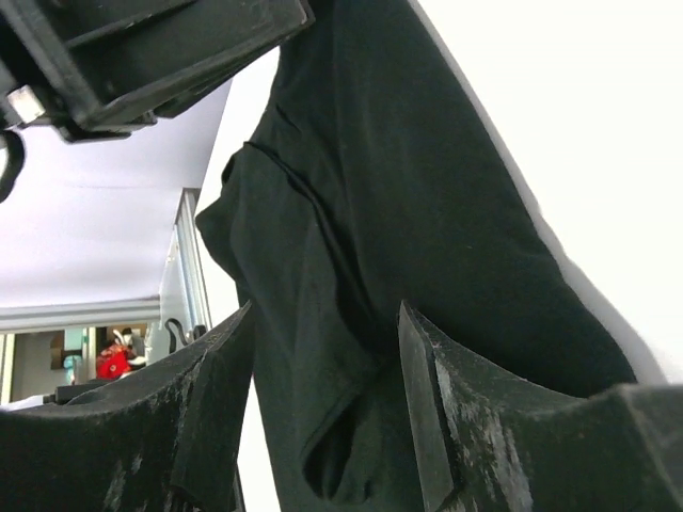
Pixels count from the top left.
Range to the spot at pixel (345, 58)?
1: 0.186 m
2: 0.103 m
1

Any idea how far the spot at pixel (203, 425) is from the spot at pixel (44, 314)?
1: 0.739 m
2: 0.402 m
1

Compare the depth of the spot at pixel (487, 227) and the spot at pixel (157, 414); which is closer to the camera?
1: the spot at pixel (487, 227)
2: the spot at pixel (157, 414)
2

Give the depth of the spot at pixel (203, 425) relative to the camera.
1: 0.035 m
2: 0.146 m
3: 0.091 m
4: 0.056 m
3

